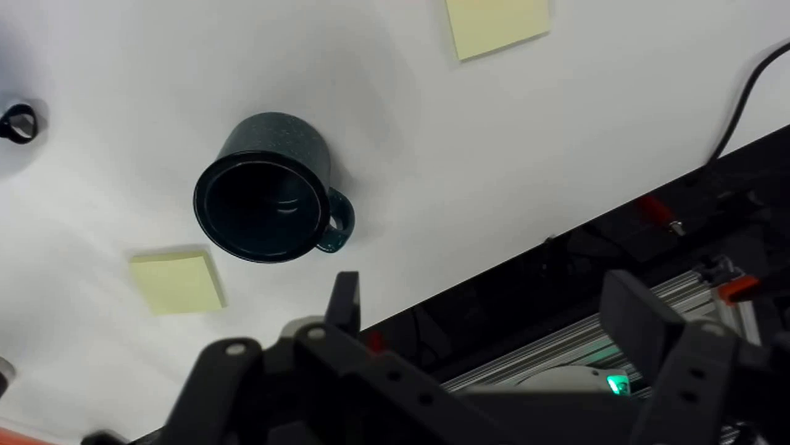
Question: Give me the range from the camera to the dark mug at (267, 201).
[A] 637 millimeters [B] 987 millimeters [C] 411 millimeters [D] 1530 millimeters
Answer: C

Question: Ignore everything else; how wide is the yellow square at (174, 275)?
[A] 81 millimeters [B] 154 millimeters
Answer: A

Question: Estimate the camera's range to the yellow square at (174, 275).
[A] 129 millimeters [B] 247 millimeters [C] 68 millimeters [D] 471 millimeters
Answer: D

